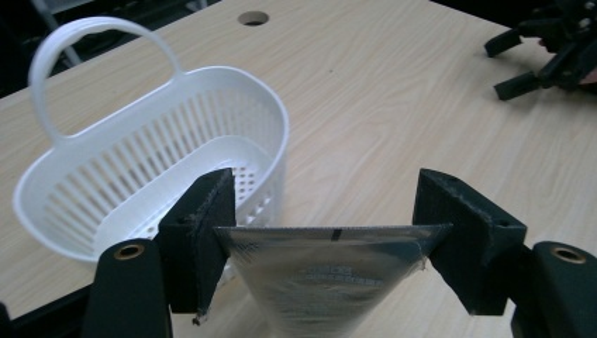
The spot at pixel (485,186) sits 11.7 in from the camera.
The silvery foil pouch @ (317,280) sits 3.0 in from the camera.
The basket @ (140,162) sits 9.2 in from the camera.
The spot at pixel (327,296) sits 3.3 in from the camera.
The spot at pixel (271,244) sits 2.6 in from the camera.
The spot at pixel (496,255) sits 2.6 in from the camera.
